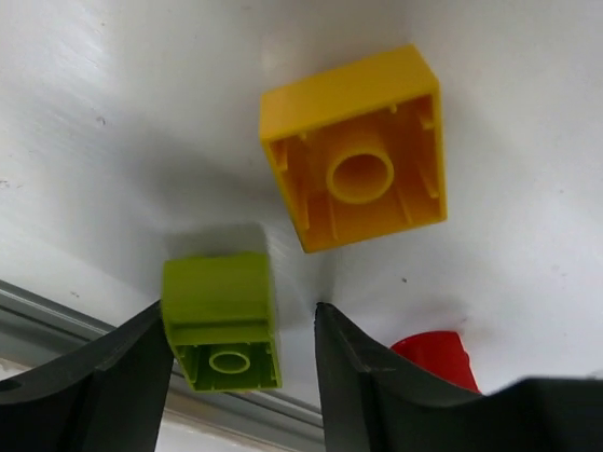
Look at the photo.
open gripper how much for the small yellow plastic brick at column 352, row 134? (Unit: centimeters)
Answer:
3.1
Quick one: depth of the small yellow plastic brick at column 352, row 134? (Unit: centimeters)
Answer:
8.1
